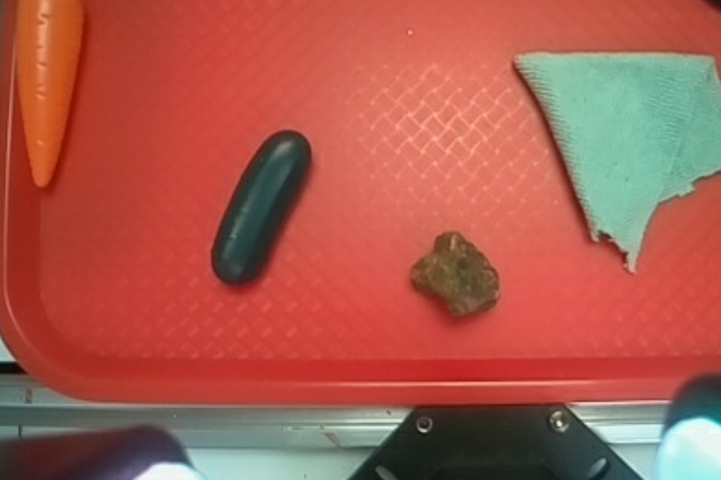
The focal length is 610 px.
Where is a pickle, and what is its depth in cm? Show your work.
Location: (262, 206)
Edge pixels: (224, 283), (296, 132)
Size in the image = √((296 − 224)² + (283 − 132)²) = 167 px
Actual size ≈ 7.4 cm
Depth = focal length × actual size ÷ size in the image = 610 × 7.4 ÷ 167 = 27.0 cm
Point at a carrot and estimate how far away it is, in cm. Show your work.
Location: (50, 50)
Edge pixels: (16, 49), (81, 53)
Size in the image = √((81 − 16)² + (53 − 49)²) = 65 px
Actual size ≈ 2.8 cm
Depth = focal length × actual size ÷ size in the image = 610 × 2.8 ÷ 65 = 26.3 cm
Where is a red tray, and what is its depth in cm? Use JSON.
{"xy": [436, 351], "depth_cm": 28.3}
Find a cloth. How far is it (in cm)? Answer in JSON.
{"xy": [644, 139], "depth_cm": 28.7}
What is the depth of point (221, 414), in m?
0.276
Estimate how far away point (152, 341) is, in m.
0.280
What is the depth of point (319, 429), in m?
0.278
